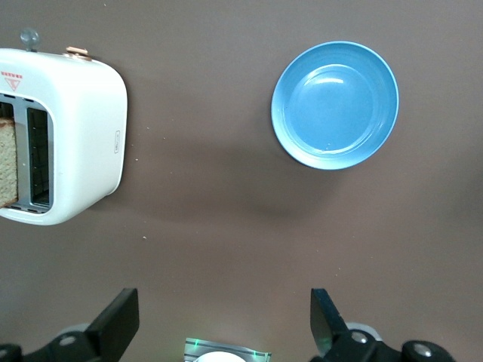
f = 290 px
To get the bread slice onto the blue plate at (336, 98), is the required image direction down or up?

Up.

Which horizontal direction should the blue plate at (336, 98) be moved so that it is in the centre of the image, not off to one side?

Left.

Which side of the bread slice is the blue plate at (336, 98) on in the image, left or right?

Right.

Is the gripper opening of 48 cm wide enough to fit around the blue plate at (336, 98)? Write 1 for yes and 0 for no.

1

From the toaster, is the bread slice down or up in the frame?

Down.

